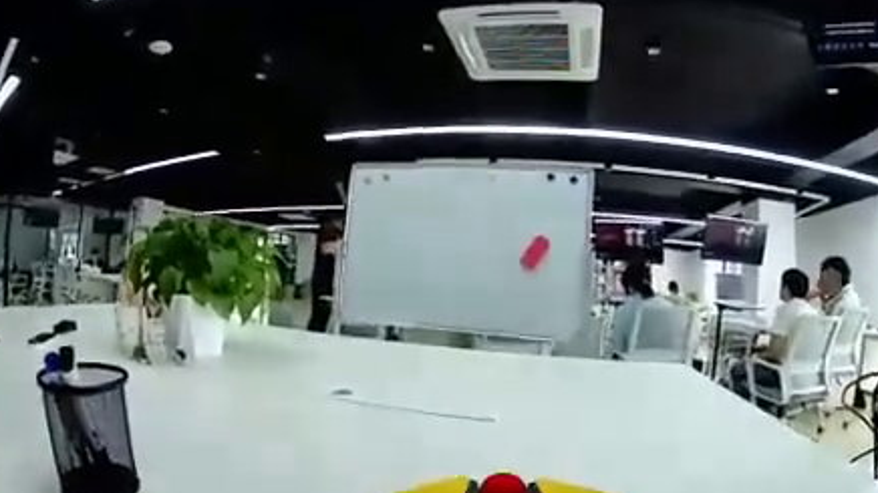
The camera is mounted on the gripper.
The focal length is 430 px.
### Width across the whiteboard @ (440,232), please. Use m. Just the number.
0.595

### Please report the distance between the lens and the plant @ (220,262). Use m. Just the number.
0.699

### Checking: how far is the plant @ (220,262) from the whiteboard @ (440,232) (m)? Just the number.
0.880

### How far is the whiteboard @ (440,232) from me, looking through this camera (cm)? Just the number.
149.3

